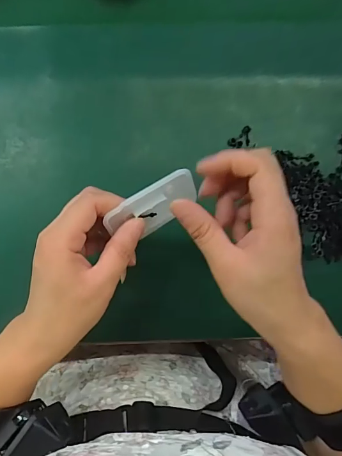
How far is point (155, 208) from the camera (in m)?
0.263
